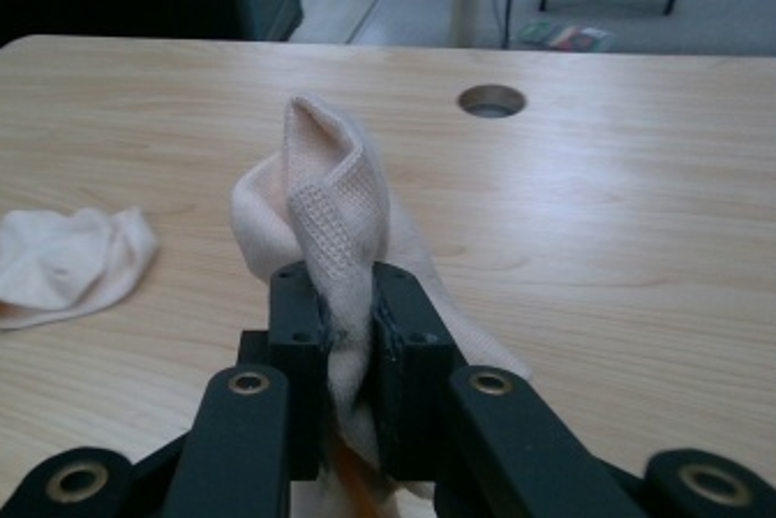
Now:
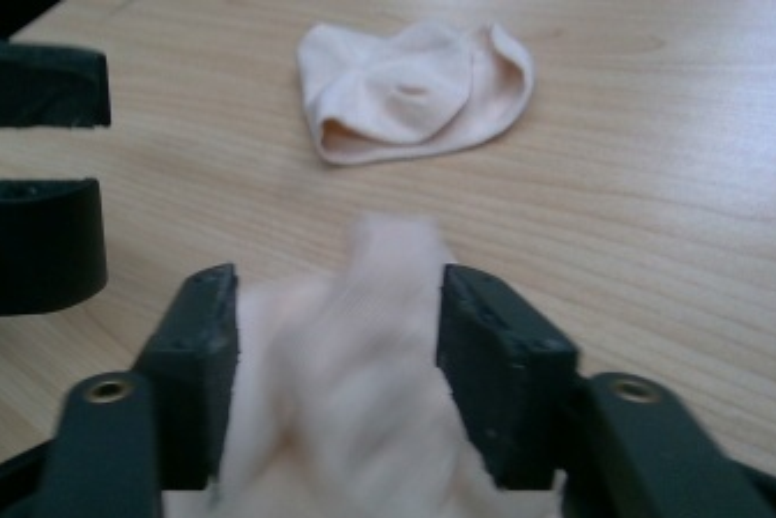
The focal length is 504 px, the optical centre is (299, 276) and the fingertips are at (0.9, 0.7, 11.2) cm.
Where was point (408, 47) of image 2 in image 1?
[73, 229]
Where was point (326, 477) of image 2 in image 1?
out of view
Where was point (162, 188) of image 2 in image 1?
out of view
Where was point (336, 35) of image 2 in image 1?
[23, 220]
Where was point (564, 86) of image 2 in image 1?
[179, 253]
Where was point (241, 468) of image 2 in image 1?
out of view
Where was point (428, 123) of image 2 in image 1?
[71, 294]
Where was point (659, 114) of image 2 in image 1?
[226, 275]
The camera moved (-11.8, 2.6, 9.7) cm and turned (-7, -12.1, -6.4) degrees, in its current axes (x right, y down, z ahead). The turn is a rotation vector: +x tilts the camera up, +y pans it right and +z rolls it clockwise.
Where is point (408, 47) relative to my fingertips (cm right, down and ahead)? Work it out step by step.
Match in image 1: (73, 229)
Lens distortion: small
Without the rotation = (73, 229) rotated by (7, 12.1, 6.4) degrees = (198, 153)
Shift in x = 198 - 408 = -210 px
Pixels from centre = 198 - 299 = -101 px
Depth = (focal length × move right - pixels from centre × move ahead) / shift = (504 × (-11.8) - (-101) × 9.7) / (-210) = (-5947.2 - (-979.7)) / (-210) = -4967.5 / (-210) = 23.7 cm
Right of the camera = (x - centre x) × depth / focal length = (408 - 299) × 23.7 / 504 = 5.1 cm
Down from the camera = (y - centre y) × depth / focal length = (47 - 276) × 23.7 / 504 = -10.8 cm
From the fingertips = (right, down, depth) - fingertips = (5.1, -10.8, 23.7) - (0.9, 0.7, 11.2) = (4.2, -11.5, 12.5) cm
Would the fingertips close on that exact spot? no
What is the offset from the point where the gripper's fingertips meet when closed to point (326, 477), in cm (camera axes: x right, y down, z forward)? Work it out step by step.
Match in image 1: out of view, so can't triangulate
Depth by eye ≈ 11.7 cm
Right of the camera = (x - centre x) × depth / focal length = (326 - 299) × 11.7 / 504 = 0.6 cm
Down from the camera = (y - centre y) × depth / focal length = (477 - 276) × 11.7 / 504 = 4.7 cm
From the fingertips = (right, down, depth) - fingertips = (0.6, 4.7, 11.7) - (0.9, 0.7, 11.2) = (-0.3, 4.0, 0.5) cm
Would the fingertips close on that exact spot? no
